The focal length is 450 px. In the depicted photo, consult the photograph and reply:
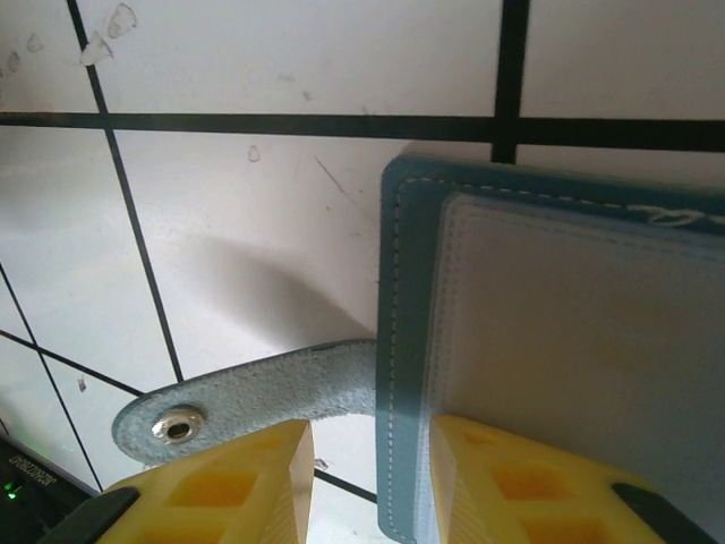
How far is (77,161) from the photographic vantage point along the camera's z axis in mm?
127

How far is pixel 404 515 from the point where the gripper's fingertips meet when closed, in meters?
0.036

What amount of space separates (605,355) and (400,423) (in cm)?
4.8

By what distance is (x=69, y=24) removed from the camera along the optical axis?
0.344 feet

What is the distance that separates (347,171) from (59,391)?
20.5 centimetres

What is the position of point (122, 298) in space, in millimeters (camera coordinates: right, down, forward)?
(-79, 7, 146)

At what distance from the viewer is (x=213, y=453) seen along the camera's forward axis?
7.4 cm

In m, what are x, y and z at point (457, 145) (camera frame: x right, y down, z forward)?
(0.016, -0.022, 0.073)

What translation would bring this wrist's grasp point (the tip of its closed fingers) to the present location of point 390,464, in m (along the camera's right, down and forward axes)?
(0.005, 0.011, 0.016)

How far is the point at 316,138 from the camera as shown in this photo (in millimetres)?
86

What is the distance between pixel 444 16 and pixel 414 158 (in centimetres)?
2.1

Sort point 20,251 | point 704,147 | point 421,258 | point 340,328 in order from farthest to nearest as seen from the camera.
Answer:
point 20,251 > point 340,328 > point 421,258 > point 704,147

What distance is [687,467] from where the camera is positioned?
0.069 meters

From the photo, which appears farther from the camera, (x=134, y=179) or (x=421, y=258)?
(x=134, y=179)

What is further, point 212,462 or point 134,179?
point 134,179

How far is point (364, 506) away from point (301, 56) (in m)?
0.118

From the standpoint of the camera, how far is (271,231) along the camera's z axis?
10.1cm

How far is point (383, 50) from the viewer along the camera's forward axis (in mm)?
73

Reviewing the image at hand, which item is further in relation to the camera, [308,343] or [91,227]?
[91,227]

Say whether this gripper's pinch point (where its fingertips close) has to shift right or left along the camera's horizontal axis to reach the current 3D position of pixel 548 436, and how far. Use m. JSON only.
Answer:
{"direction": "right", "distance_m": 0.032}

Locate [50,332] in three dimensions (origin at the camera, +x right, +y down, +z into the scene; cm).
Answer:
(-13.2, 2.4, 18.7)

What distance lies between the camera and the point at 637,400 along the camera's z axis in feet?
0.226

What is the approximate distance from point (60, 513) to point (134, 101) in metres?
0.281

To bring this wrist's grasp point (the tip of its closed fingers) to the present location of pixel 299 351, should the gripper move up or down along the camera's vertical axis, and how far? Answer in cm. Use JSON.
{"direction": "up", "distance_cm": 1.8}

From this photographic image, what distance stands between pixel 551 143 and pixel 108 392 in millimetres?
191

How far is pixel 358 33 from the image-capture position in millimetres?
73

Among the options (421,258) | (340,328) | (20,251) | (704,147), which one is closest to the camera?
(704,147)
